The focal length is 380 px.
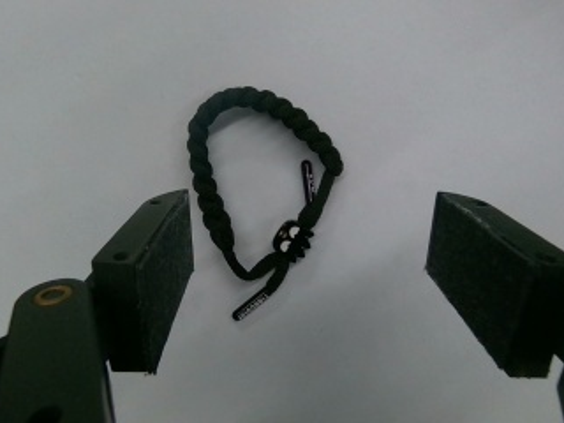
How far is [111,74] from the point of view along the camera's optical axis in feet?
0.520

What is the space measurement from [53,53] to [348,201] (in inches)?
5.49

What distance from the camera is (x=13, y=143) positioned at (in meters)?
0.157

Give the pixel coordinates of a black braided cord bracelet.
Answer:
(259, 187)

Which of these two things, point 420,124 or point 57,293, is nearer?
point 57,293

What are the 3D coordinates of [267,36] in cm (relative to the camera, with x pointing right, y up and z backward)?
(-0.6, 7.4, -15.9)

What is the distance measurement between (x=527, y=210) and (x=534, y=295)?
9.9cm

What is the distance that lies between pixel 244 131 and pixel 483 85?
0.100m

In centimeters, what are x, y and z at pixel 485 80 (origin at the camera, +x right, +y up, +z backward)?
(8.4, 5.4, -15.8)

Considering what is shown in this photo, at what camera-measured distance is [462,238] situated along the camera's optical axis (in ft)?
0.297

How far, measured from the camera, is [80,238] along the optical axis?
0.506 ft

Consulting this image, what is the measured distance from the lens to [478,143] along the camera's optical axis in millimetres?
156

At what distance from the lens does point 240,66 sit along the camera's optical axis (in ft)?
0.520

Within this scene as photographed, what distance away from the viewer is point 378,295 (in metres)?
0.152

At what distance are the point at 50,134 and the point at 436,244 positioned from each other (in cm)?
15.4

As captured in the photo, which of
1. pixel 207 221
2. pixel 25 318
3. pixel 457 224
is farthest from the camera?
pixel 207 221

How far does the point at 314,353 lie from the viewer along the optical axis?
151 mm
